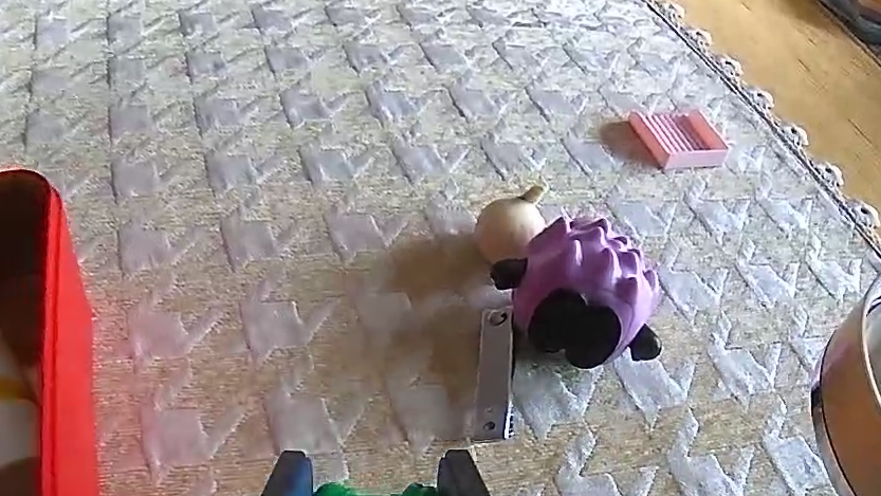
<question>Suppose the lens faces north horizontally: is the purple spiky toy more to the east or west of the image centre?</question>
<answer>East</answer>
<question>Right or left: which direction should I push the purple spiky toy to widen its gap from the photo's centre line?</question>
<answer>Right</answer>
